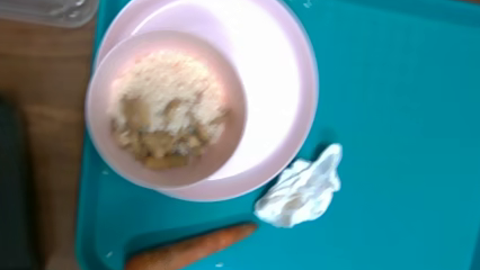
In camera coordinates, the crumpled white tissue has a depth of 32.8 cm.
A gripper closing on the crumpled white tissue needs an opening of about 5.1 cm.
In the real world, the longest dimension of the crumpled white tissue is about 9.2 cm.
